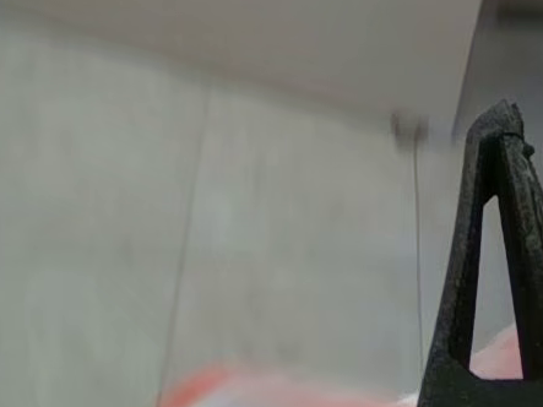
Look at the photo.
pixel (324, 191) depth value: 42.0 inches
pixel (250, 326) depth value: 38.6 inches
pixel (521, 64) depth value: 45.8 inches
pixel (216, 71) depth value: 43.2 inches
pixel (440, 228) depth value: 40.9 inches
pixel (270, 233) depth value: 41.0 inches
real distance pixel (342, 336) to pixel (216, 71): 15.5 inches
